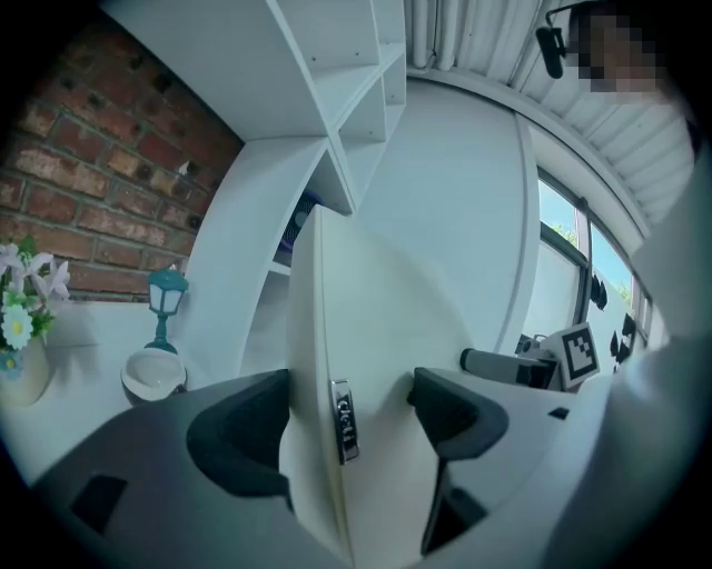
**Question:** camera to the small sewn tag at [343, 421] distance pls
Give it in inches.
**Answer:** 2.2 inches from the camera.

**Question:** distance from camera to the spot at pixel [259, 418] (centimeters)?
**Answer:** I'd estimate 5.1 centimeters.

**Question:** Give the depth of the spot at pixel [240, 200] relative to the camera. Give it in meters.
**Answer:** Somewhere near 0.259 meters.

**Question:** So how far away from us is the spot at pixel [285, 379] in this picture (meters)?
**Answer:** Depth: 0.077 meters.

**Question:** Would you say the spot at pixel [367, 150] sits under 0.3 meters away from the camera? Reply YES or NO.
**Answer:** NO

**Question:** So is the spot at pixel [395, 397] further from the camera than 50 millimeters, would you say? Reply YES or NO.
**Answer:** YES

